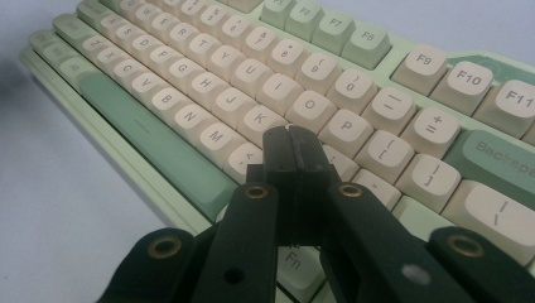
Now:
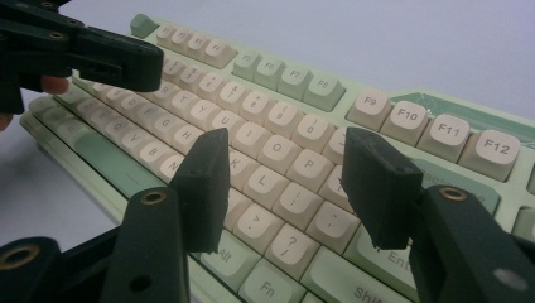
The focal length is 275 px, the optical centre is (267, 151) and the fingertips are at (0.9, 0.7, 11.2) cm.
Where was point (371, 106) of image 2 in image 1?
[425, 66]
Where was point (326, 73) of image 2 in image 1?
[371, 24]
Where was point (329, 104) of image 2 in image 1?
[372, 60]
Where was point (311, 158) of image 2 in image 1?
[349, 119]
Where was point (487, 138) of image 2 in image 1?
out of view
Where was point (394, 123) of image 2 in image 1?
[451, 86]
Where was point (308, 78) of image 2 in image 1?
[351, 29]
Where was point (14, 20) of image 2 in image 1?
out of view
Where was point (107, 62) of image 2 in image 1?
out of view
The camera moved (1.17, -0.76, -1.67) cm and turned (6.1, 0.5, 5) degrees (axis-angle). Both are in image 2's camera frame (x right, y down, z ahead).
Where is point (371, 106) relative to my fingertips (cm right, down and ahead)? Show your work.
In image 1: (425, 66)
Lens distortion: small
Corrected for the turn = (425, 66) rotated by (-6.1, -0.5, -5) degrees = (411, 85)
Disparity in x = 411 - 371 = 40 px
Pixels from centre = 411 - 267 = 144 px
Depth = (focal length * move right - pixels from centre * move ahead) / disparity = (275 * 1.17 - 144 * (-1.67)) / 40 = (321.75 - (-240.48)) / 40 = 562.23 / 40 = 14.1 cm
Right of the camera = (x - centre x) * depth / focal length = (371 - 267) * 14.1 / 275 = 5.3 cm
Down from the camera = (y - centre y) * depth / focal length = (106 - 151) * 14.1 / 275 = -2.3 cm
From the fingertips = (right, down, depth) - fingertips = (5.3, -2.3, 14.1) - (0.9, 0.7, 11.2) = (4.4, -3.0, 2.9) cm
If I closed now, would that point be between the fingertips? no
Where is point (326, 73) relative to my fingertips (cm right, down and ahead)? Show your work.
In image 1: (371, 24)
Lens distortion: small
Corrected for the turn = (371, 24) rotated by (-6.1, -0.5, -5) degrees = (354, 50)
Disparity in x = 354 - 326 = 28 px
Pixels from centre = 354 - 267 = 87 px
Depth = (focal length * move right - pixels from centre * move ahead) / disparity = (275 * 1.17 - 87 * (-1.67)) / 28 = (321.75 - (-145.29)) / 28 = 467.04 / 28 = 16.7 cm
Right of the camera = (x - centre x) * depth / focal length = (326 - 267) * 16.7 / 275 = 3.6 cm
Down from the camera = (y - centre y) * depth / focal length = (73 - 151) * 16.7 / 275 = -4.7 cm
From the fingertips = (right, down, depth) - fingertips = (3.6, -4.7, 16.7) - (0.9, 0.7, 11.2) = (2.7, -5.4, 5.5) cm
If I closed now, would that point be between the fingertips? no
